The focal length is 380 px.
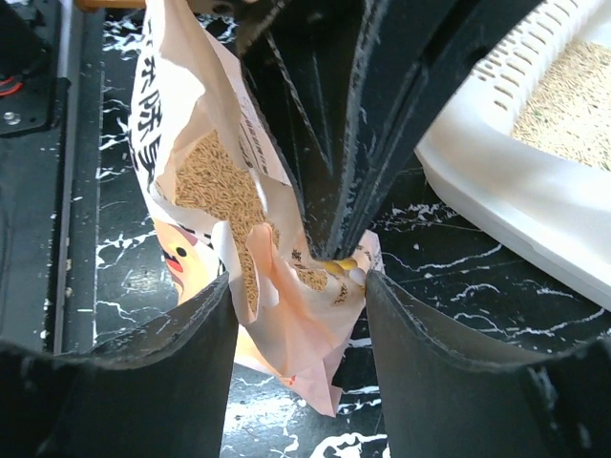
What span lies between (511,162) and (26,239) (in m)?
0.420

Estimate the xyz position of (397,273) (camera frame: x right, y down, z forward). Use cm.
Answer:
(7.5, 3.4, 31.8)

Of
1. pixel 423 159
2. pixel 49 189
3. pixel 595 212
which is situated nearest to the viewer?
pixel 595 212

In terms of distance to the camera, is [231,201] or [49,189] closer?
[231,201]

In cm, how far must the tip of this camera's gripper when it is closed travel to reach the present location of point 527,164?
16.7

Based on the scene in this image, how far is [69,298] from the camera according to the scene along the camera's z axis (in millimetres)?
342

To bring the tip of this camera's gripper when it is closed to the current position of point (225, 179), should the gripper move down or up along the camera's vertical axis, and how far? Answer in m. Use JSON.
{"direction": "up", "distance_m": 0.038}

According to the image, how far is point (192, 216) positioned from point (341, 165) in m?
0.056

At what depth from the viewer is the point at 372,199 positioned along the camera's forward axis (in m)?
0.122

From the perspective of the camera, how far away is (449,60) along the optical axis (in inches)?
3.62

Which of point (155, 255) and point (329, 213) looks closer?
point (329, 213)

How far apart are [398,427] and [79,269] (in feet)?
1.139

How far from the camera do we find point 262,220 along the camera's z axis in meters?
0.131

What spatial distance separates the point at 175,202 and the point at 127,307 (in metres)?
0.239

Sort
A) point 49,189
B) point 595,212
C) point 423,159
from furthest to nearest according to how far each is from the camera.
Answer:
1. point 49,189
2. point 423,159
3. point 595,212

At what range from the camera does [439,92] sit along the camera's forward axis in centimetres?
10.0

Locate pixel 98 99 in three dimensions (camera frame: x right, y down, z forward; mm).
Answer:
(-235, -149, 413)

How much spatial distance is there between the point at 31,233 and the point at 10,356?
398 millimetres

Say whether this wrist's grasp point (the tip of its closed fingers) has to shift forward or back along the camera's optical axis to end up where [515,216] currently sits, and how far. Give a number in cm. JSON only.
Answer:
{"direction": "forward", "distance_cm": 9.0}

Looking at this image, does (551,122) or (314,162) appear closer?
(314,162)

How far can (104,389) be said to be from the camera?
0.161ft

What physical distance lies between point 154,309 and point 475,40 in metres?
0.315

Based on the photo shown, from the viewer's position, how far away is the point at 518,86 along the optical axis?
27.5cm

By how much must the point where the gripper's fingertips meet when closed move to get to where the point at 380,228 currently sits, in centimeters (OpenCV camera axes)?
(6.5, -2.3, 18.4)

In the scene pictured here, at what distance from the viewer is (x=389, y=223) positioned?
1.098 feet

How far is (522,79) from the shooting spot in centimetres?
27.6

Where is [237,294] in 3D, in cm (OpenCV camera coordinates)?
(-2.5, 2.1, 13.0)
